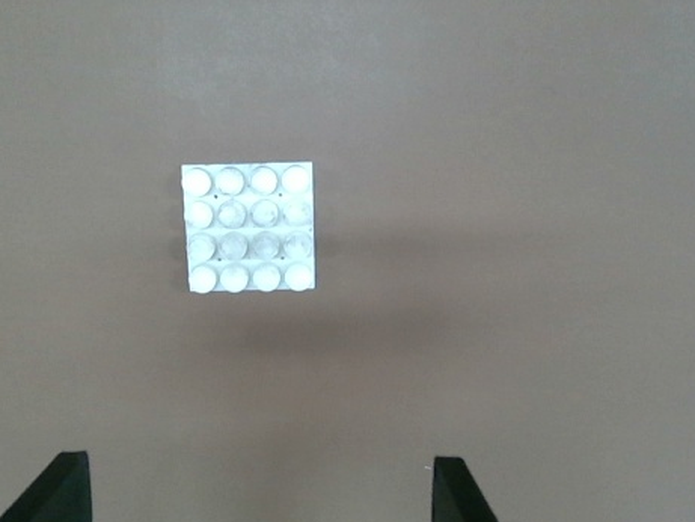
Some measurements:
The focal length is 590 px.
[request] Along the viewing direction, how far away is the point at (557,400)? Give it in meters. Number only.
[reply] 0.651
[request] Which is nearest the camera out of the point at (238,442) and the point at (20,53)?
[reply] point at (20,53)
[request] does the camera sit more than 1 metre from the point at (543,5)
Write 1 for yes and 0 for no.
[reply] 0
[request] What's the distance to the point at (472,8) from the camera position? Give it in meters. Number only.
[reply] 0.551
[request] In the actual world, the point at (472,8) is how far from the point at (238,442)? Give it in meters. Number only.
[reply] 0.502
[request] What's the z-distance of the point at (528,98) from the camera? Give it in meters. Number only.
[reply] 0.574
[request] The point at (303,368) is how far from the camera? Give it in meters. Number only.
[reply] 0.621
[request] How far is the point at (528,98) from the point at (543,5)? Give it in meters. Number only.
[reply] 0.085
